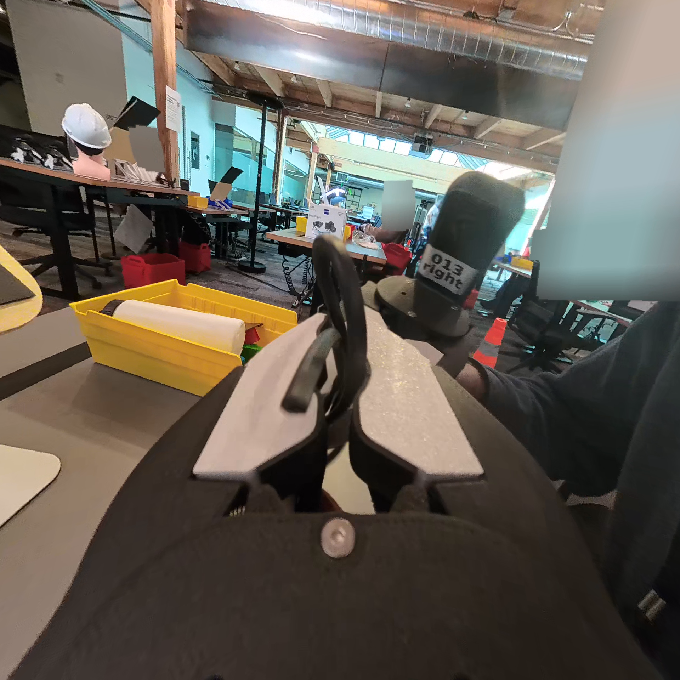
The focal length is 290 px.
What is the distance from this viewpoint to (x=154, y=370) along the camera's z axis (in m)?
0.45

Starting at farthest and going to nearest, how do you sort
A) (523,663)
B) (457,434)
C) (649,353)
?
(649,353) → (457,434) → (523,663)

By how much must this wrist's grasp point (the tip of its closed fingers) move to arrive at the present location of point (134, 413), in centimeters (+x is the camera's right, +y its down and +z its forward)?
(-28.4, 11.2, 25.1)

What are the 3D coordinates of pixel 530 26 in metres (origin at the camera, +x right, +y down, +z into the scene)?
(1.936, -3.193, 2.901)

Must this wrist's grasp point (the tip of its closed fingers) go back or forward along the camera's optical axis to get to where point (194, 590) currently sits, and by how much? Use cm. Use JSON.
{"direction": "back", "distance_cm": 10.0}

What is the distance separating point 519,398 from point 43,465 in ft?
1.71

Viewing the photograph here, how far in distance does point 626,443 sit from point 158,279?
297.3 cm

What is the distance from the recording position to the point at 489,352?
1301 mm

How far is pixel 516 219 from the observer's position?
0.16 meters

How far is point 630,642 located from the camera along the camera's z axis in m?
0.04

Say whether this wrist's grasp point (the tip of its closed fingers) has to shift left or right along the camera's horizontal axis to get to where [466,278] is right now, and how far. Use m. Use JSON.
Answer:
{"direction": "right", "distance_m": 0.089}

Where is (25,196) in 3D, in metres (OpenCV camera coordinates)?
(-2.409, -1.103, 2.186)

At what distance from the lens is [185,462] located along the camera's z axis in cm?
6.5

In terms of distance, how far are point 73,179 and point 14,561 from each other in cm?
225.0

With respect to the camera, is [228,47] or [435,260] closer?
[435,260]

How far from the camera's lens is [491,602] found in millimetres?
42

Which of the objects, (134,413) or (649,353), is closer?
(649,353)

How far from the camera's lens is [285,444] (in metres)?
0.07

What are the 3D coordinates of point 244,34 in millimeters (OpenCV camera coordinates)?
(-1150, -3668, 3425)

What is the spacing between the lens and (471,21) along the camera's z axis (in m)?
2.75

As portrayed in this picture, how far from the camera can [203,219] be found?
3.11m

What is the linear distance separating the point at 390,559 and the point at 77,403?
1.654 ft

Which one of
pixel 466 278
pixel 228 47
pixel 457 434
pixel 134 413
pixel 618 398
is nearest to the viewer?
pixel 457 434

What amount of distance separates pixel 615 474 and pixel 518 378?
0.13 metres

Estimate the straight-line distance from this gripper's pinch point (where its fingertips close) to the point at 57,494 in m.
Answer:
0.35

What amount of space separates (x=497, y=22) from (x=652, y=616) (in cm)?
465.6
